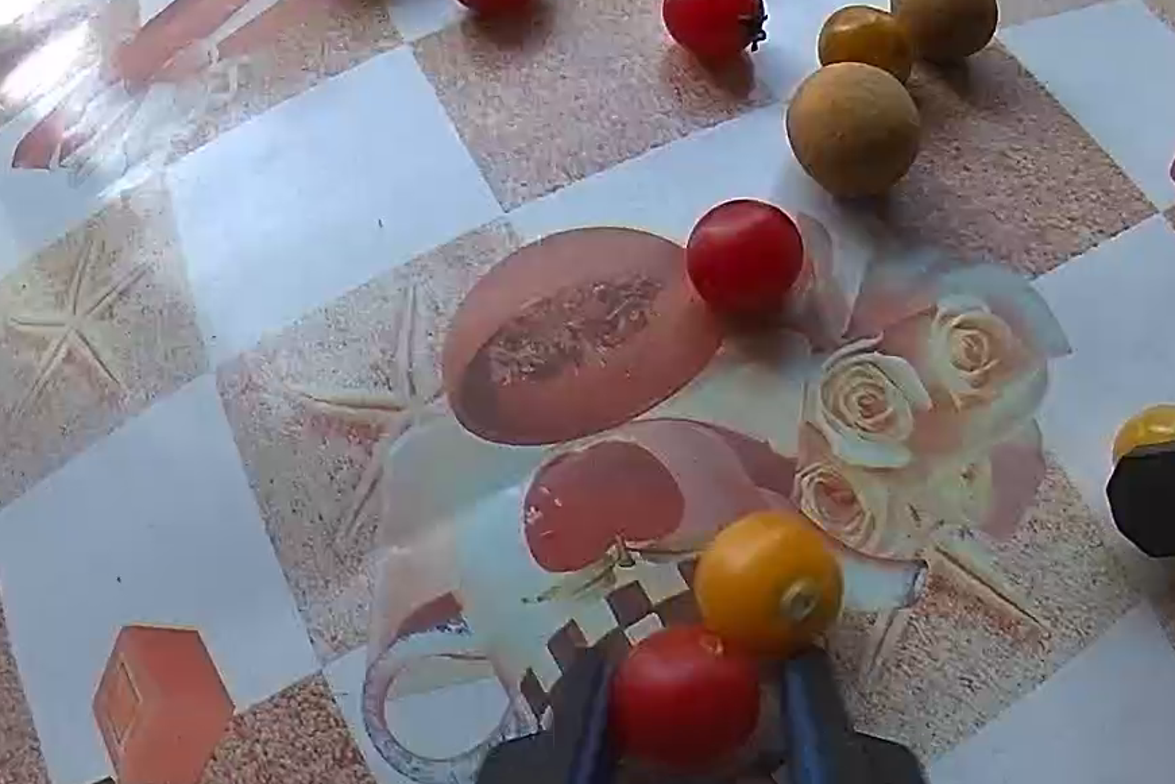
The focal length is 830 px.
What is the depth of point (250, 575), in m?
0.130
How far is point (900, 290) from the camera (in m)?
0.155
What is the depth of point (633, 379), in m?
0.146
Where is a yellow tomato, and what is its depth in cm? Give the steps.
Position in the image: (769, 583)
Edges: (717, 533), (822, 638)
Size in pixels = √((822 - 717)² + (638 - 533)²) = 148 px
Real size ≈ 2.2 cm
Depth = focal length · real size / size in pixels = 830 · 2.2 / 148 = 12.3 cm
